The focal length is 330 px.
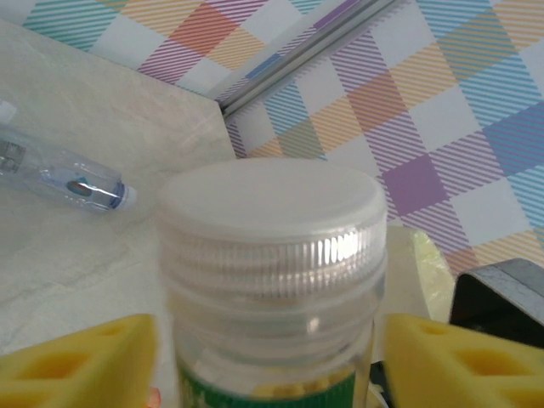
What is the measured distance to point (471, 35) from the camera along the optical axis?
1.805 feet

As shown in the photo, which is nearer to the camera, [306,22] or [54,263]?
[54,263]

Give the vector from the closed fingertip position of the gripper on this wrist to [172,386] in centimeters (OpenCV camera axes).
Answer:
(-11.4, 18.3, 30.5)

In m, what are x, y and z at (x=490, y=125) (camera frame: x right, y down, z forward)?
(0.365, -0.130, 0.538)

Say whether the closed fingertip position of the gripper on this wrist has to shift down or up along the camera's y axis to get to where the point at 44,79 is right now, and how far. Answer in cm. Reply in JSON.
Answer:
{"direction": "up", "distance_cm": 19.5}

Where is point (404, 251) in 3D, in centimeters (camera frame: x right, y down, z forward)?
(14.9, 5.0, 36.2)

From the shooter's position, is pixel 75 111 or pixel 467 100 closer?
pixel 75 111

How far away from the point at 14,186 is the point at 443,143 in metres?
0.619

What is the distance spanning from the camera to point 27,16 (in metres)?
0.425

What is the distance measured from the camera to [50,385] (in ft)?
0.187

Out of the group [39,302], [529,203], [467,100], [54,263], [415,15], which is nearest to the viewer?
[39,302]

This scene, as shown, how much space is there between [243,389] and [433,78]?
643 millimetres

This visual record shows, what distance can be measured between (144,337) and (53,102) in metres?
0.441

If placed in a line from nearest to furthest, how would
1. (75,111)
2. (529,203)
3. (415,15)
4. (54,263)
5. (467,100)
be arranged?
1. (54,263)
2. (75,111)
3. (529,203)
4. (467,100)
5. (415,15)

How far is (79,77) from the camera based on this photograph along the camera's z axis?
46.6 cm

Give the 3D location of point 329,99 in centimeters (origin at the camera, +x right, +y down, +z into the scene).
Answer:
(12.8, -21.6, 68.3)

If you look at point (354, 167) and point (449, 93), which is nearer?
point (449, 93)

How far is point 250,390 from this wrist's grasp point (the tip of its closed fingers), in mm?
19

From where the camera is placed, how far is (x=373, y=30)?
2.077ft

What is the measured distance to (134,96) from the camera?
541mm

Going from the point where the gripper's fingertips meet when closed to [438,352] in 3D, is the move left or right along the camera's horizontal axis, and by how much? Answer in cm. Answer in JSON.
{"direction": "right", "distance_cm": 3.4}

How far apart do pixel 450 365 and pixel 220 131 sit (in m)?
0.687

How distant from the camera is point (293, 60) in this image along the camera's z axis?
2.259ft

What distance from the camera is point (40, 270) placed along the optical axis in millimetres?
333

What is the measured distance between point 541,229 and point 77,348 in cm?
63.6

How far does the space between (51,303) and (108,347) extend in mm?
324

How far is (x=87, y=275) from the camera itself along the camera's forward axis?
368 millimetres
